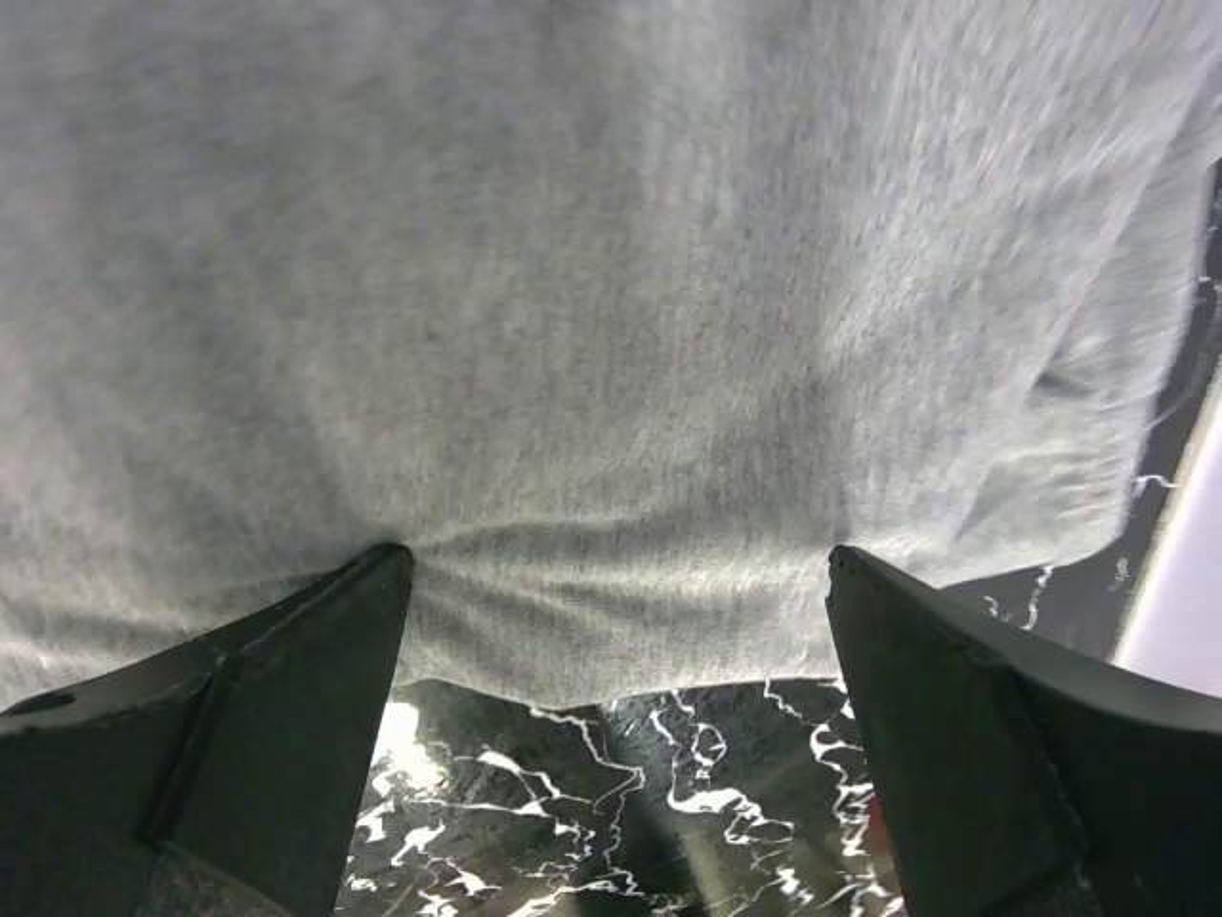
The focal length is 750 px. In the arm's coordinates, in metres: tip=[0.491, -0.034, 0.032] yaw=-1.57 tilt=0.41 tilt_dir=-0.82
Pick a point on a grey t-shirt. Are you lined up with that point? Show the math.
Grey t-shirt: at (611, 287)
Going straight down, the gripper lands at: (593, 529)
Error right in the image ≈ 0.006 m
Error up in the image ≈ 0.051 m
Image right, in the arm's axes = (cos(yaw), sin(yaw)) = (cos(-1.57), sin(-1.57)) = (0.001, -1.000)
Image up, in the arm's axes = (-sin(yaw), cos(yaw)) = (1.000, 0.001)
Move = error right × image right + error up × image up = 0.006 × (0.001, -1.000) + 0.051 × (1.000, 0.001) = (0.051, -0.006) m
New position = tip + move = (0.491, -0.034) + (0.051, -0.006) = (0.542, -0.040) m
Length of the move = √(0.051² + (-0.006)²) = 0.051 m
Lined up (within 0.02 m)? 0.051 ≥ 0.02, so no
